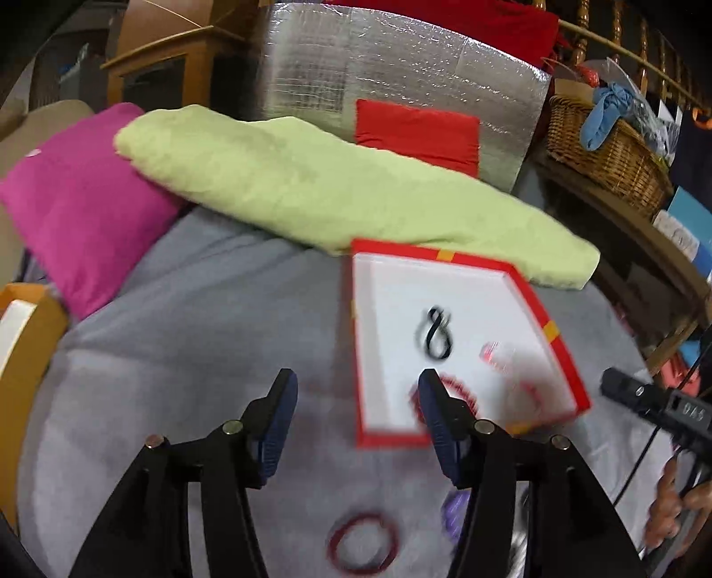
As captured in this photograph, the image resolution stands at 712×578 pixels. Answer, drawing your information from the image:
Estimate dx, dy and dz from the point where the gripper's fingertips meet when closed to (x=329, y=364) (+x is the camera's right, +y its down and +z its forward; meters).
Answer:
(-0.023, 0.020, 0.112)

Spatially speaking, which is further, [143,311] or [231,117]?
[231,117]

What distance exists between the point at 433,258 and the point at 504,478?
0.35 meters

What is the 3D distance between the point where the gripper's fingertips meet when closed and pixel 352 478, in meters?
0.10

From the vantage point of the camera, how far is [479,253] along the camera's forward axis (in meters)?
0.38

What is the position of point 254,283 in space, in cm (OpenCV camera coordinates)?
(-11.6, -2.5, 29.9)

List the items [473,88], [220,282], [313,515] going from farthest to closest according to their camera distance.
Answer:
[473,88]
[220,282]
[313,515]

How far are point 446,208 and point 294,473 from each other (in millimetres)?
387

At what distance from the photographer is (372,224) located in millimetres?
346

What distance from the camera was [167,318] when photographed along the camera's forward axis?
0.24m

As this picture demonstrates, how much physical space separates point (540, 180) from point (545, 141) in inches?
9.26

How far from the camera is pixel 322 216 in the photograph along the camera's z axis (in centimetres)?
32.7

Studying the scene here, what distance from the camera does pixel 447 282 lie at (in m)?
0.35

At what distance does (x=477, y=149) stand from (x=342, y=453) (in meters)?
0.93

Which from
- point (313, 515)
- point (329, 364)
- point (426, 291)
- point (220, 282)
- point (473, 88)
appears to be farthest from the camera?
point (473, 88)

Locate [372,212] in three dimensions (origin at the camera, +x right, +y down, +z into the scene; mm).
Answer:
(22, -122, 345)

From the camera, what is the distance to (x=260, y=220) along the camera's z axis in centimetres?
32.3

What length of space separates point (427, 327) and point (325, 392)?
13.2 cm

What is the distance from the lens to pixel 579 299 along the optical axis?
42.8 cm

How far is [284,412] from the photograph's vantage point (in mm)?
92

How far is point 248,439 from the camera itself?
6.9cm

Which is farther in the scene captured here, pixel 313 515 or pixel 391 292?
pixel 391 292

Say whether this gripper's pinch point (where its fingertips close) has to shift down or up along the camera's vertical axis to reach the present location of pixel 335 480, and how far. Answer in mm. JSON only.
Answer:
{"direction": "down", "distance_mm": 92}

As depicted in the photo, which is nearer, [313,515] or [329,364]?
[313,515]

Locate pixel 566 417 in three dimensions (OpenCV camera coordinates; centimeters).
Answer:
(21.9, 11.7, 20.2)

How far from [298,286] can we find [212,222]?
183 mm

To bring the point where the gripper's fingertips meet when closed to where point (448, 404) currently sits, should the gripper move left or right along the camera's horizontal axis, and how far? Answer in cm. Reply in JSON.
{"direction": "right", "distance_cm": 3.4}
